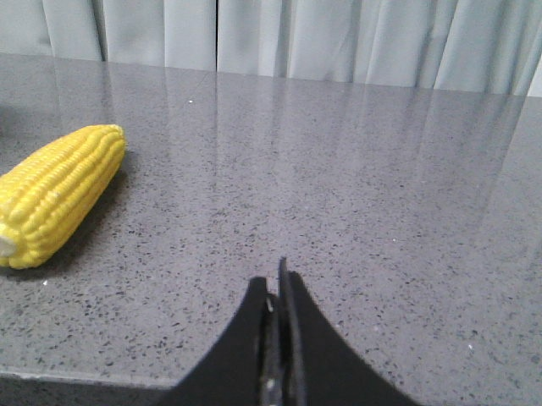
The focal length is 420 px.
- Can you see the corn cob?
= Yes
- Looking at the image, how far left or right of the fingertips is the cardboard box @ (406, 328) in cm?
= Cardboard box not found
